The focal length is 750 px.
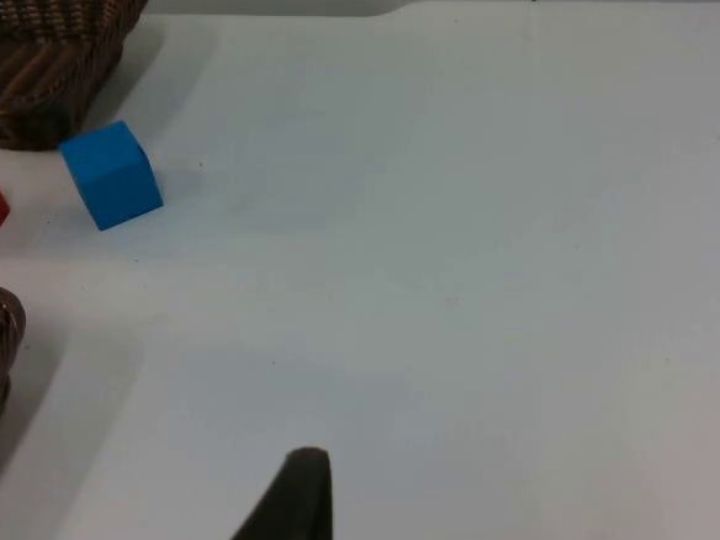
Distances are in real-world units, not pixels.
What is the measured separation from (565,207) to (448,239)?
90mm

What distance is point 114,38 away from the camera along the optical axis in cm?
61.7

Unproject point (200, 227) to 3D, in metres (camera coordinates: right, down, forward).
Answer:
(-0.116, -0.031, 0.549)

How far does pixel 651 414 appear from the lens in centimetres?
42.8

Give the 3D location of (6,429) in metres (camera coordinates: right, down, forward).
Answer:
(-0.207, 0.094, 0.444)

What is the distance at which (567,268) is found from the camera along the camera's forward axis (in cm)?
50.5

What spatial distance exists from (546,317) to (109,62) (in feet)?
1.360

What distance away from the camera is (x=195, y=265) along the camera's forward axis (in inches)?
20.65

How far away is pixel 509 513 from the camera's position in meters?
0.392

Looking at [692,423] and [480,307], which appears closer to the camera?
[692,423]

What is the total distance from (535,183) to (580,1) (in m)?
0.264

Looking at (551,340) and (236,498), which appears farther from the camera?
(551,340)

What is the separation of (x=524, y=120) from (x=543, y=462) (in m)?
0.307

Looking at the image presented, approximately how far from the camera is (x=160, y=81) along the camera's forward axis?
673mm

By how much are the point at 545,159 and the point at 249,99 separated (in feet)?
0.836

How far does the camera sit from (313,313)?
49.0 centimetres

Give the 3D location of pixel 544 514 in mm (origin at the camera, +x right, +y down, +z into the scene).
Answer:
(96, 128, 391)

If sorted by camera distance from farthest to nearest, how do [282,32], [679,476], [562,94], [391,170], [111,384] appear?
[282,32], [562,94], [391,170], [111,384], [679,476]

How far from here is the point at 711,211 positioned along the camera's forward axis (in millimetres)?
534

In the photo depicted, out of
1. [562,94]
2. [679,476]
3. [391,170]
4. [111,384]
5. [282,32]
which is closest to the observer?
[679,476]

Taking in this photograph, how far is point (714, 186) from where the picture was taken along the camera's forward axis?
1.808 feet

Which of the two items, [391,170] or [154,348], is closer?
[154,348]

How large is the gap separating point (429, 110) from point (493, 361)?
25.6 cm
